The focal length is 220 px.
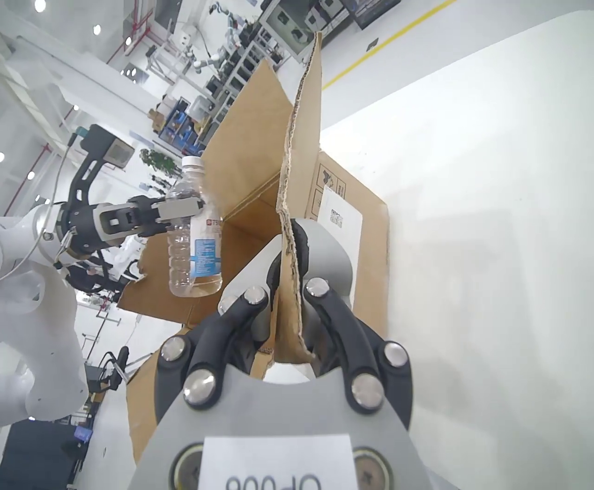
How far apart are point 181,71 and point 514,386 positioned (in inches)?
229.31

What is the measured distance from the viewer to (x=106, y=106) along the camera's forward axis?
12.992 ft

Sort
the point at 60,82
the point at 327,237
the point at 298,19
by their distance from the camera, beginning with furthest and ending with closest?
the point at 60,82, the point at 298,19, the point at 327,237

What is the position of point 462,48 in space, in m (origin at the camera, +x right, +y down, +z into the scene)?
(0.910, -0.983, 1.025)

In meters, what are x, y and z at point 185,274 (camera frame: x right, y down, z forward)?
(-0.128, 0.046, 0.278)

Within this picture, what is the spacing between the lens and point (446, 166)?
0.860ft

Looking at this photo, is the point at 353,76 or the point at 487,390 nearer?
the point at 487,390

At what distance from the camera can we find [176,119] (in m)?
4.375

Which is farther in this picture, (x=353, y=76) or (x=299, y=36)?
(x=299, y=36)

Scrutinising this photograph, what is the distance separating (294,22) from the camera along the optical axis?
2.755 m

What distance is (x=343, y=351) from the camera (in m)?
0.066

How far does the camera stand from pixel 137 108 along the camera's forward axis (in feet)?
13.990

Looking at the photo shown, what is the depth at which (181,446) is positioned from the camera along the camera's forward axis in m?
0.047

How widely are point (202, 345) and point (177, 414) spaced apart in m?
0.018

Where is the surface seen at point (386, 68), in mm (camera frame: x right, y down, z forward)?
(674, -1151, 1430)

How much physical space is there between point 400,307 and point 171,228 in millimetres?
285

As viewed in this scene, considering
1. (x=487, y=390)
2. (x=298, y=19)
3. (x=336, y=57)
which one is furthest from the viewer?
(x=298, y=19)

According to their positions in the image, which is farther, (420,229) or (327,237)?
(420,229)

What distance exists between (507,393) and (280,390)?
213 millimetres

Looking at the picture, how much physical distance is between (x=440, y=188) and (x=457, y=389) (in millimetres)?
208

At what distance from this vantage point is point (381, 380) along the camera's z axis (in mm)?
62

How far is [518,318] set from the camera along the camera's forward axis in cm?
16.4

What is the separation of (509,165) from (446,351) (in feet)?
0.654
